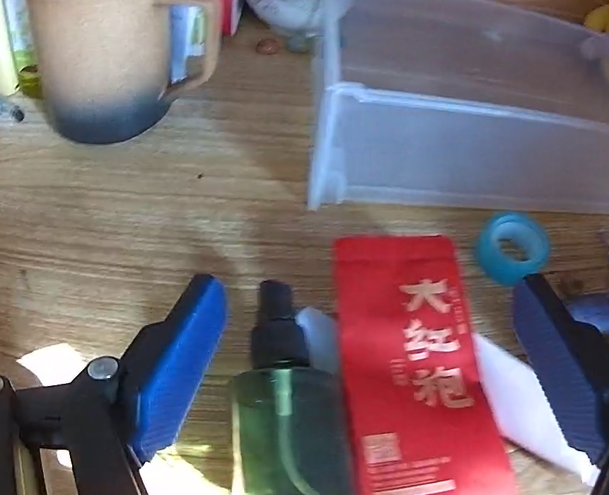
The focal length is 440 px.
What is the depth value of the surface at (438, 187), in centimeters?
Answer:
roughly 22.3 cm
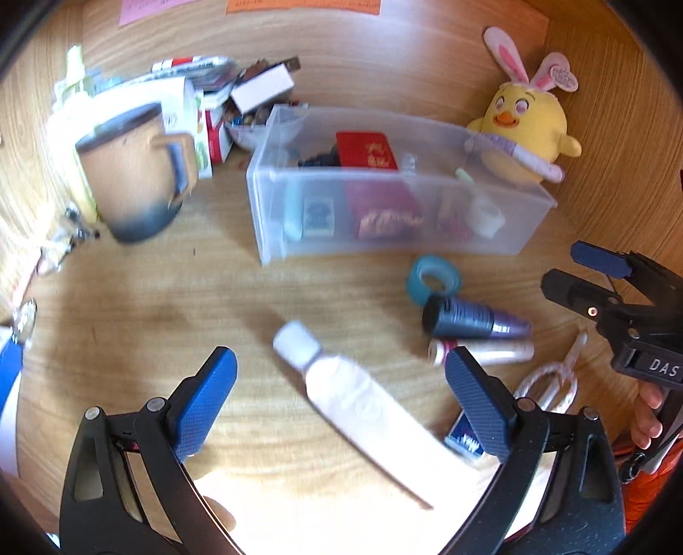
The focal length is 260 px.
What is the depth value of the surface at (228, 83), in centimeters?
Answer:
roughly 22.8 cm
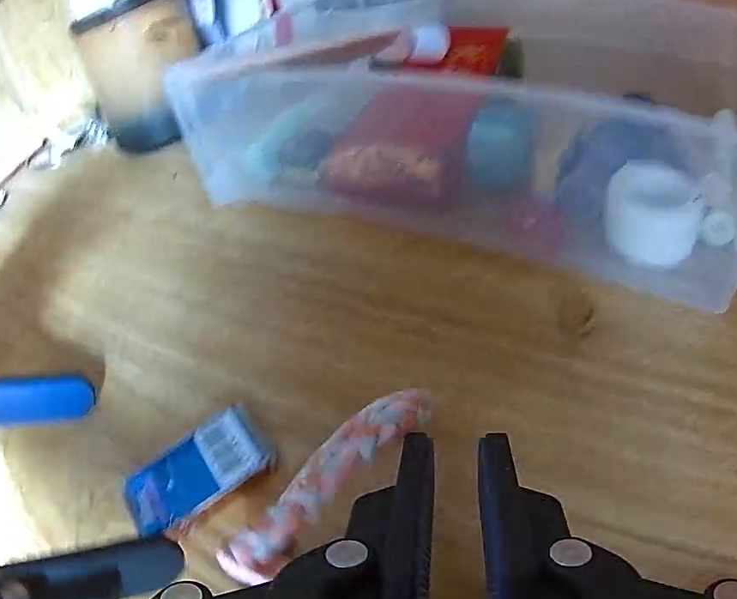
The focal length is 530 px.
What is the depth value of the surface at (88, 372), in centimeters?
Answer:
roughly 20.7 cm
